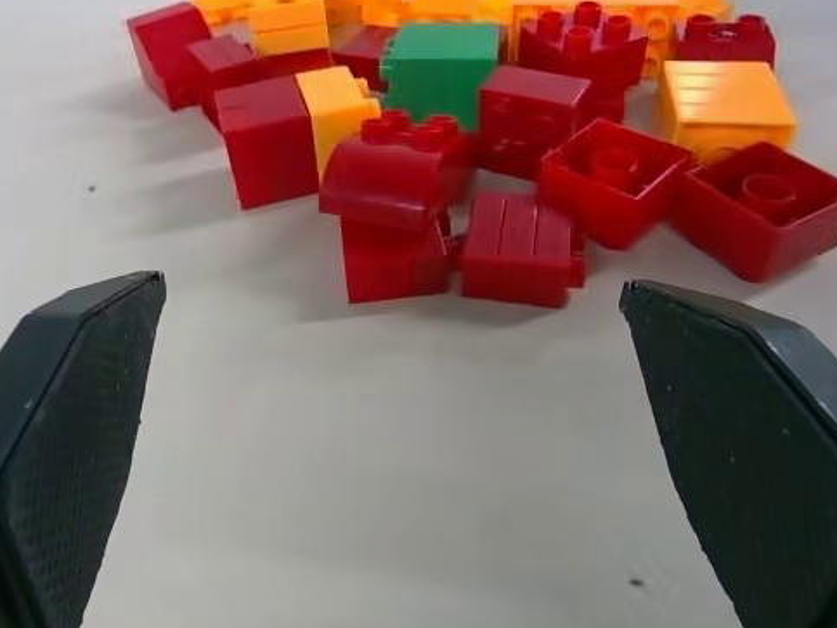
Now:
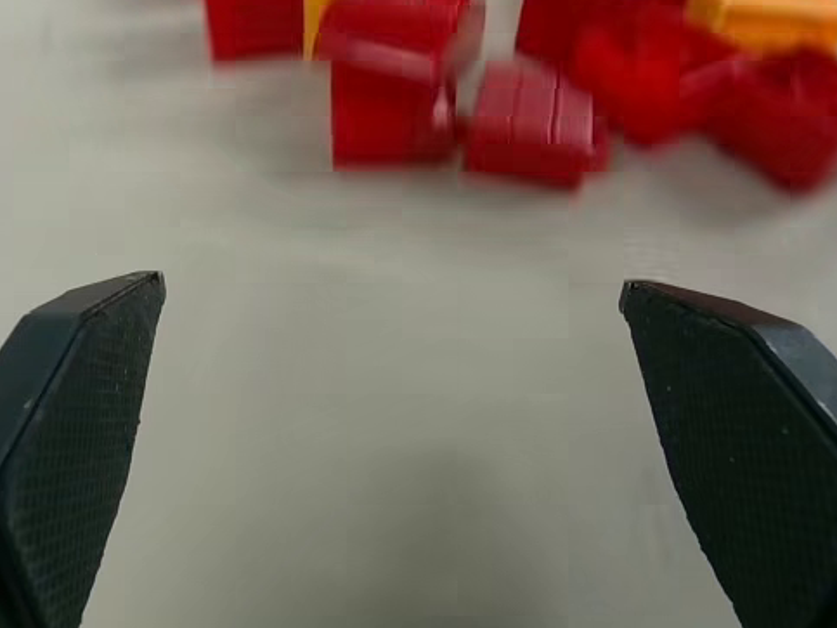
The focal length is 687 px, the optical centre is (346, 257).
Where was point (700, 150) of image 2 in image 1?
[675, 250]
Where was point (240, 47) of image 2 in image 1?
[261, 196]
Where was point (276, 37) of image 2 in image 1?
[293, 183]
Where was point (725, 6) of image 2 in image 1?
[680, 122]
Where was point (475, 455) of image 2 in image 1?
[483, 567]
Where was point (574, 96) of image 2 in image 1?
[552, 221]
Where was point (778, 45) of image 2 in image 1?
[732, 147]
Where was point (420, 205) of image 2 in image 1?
[426, 330]
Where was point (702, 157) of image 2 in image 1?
[676, 257]
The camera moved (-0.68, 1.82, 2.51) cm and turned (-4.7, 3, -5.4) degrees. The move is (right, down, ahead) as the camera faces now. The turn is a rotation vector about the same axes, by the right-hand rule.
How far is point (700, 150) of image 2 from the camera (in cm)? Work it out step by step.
Same point in image 1: (675, 250)
Lens distortion: small
Without the rotation = (675, 250) rotated by (4.7, -3, 5.4) degrees = (634, 223)
Shift in y = 223 - 150 = 73 px
Pixels from centre = 223 - 257 = -34 px
Depth = (focal length * move down - pixels from centre * move ahead) / shift = (687 * 1.82 - (-34) * 2.51) / 73 = (1250.34 - (-85.34)) / 73 = 1335.68 / 73 = 18.3 cm
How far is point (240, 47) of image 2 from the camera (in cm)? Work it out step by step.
Same point in image 1: (261, 196)
Lens distortion: small
Without the rotation = (261, 196) rotated by (4.7, -3, 5.4) degrees = (232, 128)
Shift in y = 128 - 47 = 81 px
Pixels from centre = 128 - 257 = -129 px
Depth = (focal length * move down - pixels from centre * move ahead) / shift = (687 * 1.82 - (-129) * 2.51) / 81 = (1250.34 - (-323.79)) / 81 = 1574.13 / 81 = 19.4 cm
